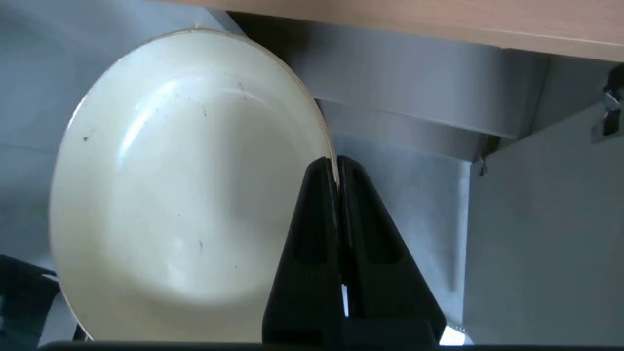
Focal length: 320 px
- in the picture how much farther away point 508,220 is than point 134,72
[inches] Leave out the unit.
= 12.6
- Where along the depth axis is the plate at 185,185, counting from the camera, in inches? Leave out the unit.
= 7.3
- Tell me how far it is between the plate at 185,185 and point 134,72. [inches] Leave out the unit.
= 2.6
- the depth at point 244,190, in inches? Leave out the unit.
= 7.0
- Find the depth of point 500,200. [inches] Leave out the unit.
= 21.4
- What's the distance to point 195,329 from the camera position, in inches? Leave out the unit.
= 6.7
